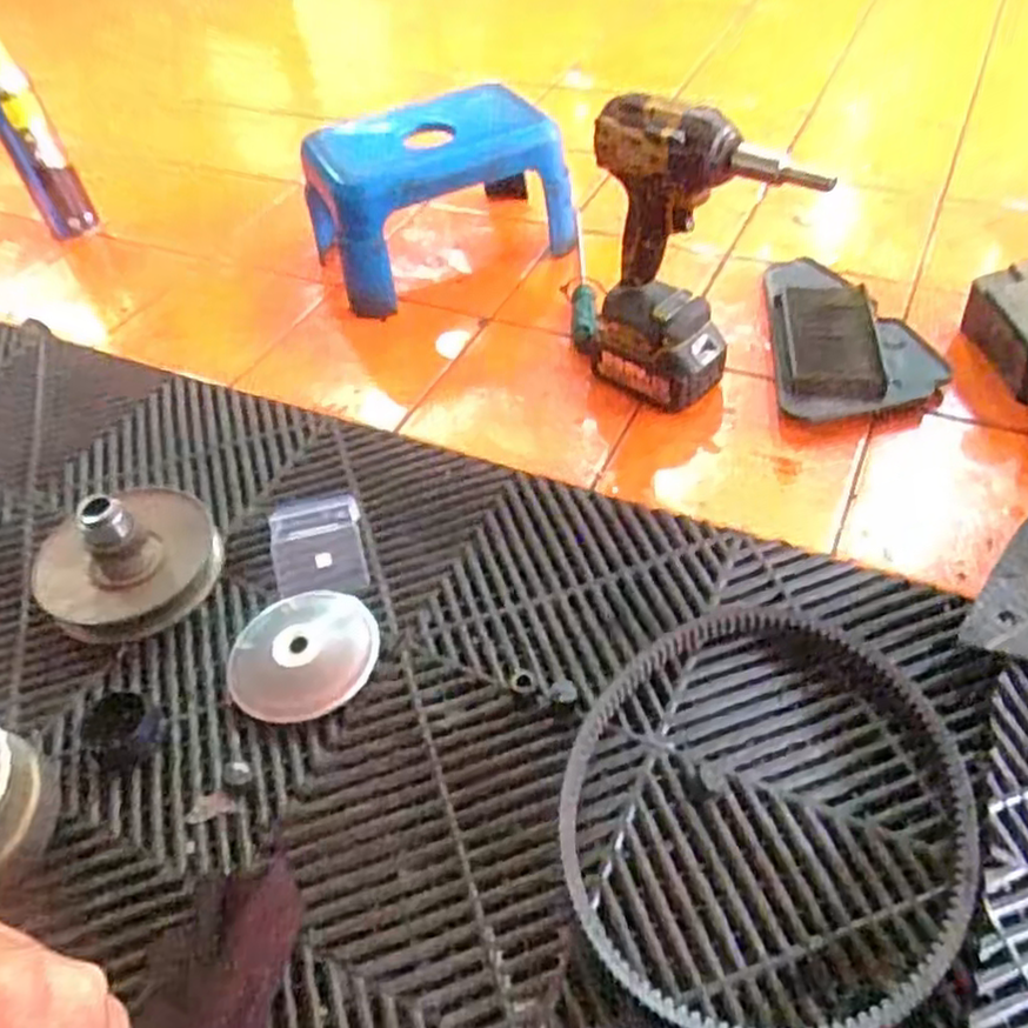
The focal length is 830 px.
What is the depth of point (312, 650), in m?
0.595
